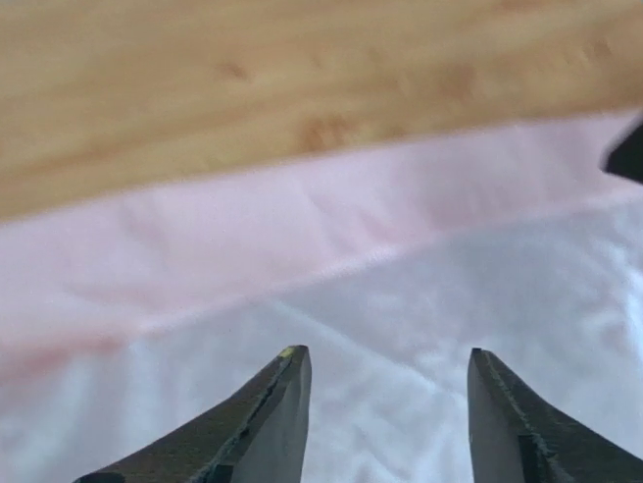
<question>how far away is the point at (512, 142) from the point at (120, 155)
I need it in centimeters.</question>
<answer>27.0</answer>
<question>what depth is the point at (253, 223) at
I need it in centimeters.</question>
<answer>38.8</answer>
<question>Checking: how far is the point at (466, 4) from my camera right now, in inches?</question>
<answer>20.2</answer>
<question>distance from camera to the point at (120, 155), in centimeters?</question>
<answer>38.6</answer>
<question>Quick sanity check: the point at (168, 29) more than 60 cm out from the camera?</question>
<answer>no</answer>
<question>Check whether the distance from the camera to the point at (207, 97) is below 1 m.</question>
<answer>yes</answer>
